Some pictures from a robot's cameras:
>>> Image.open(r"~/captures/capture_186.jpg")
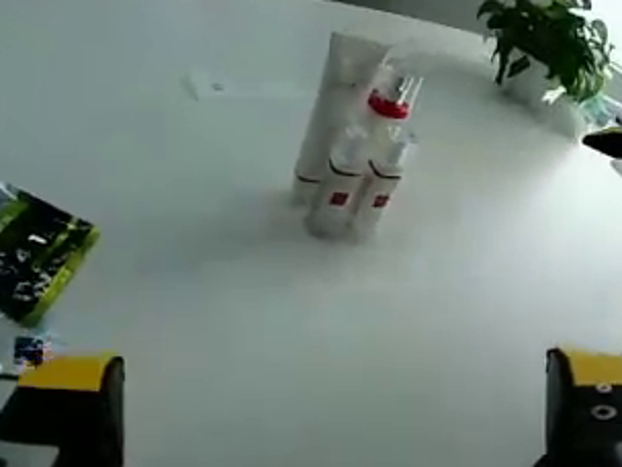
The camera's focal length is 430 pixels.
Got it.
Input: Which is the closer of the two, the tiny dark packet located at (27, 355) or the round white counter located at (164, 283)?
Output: The tiny dark packet
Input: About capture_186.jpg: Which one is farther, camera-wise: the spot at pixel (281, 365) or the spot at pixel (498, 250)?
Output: The spot at pixel (498, 250)
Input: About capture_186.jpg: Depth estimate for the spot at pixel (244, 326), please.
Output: 0.335 metres
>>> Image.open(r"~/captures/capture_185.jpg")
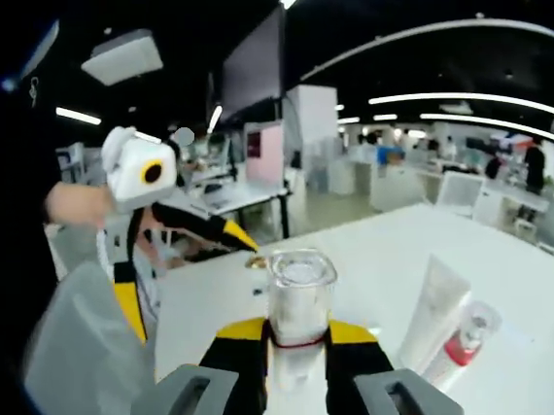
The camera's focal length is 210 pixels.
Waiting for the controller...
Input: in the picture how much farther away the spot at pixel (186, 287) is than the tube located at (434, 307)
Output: 0.313 metres
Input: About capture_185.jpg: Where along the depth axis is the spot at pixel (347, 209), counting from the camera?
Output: 3.177 metres
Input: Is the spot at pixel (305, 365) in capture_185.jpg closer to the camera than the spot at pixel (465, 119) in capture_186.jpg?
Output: Yes
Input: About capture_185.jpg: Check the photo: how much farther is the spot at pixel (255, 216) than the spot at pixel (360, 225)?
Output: 1.813 metres
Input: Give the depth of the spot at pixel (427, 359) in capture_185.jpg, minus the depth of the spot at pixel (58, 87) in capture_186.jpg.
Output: -0.347 metres
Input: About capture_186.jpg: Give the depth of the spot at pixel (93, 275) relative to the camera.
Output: 0.320 metres
